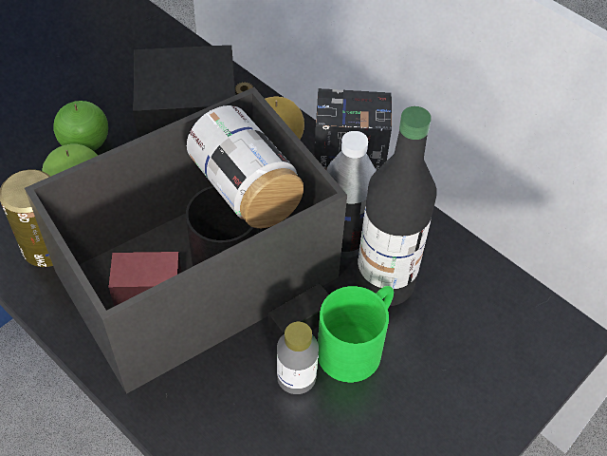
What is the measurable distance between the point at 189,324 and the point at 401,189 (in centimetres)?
28.2

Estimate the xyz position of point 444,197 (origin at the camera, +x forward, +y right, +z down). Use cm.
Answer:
(169.5, 27.7, -6.1)

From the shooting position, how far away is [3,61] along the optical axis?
1320 millimetres

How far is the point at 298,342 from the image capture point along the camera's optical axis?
3.055ft

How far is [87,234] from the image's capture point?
1068 mm

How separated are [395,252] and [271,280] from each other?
0.488 feet

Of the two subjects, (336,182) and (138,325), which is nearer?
(138,325)

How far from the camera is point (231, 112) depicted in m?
1.00

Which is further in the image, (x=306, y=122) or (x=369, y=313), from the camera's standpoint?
(x=306, y=122)

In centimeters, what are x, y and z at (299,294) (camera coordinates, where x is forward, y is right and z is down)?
(107.3, -0.5, 8.2)

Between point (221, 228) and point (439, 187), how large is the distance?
0.69 meters

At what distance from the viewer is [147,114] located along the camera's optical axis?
1153 mm

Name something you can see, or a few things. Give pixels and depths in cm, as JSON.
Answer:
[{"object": "bottle", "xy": [398, 212], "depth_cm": 92.8}, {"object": "box", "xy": [179, 83], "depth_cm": 117.7}]

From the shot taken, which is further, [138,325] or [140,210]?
[140,210]

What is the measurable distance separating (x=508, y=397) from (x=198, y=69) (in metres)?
0.60

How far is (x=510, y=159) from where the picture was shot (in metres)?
1.49

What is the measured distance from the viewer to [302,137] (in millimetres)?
1244

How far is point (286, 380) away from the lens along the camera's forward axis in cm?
98.4
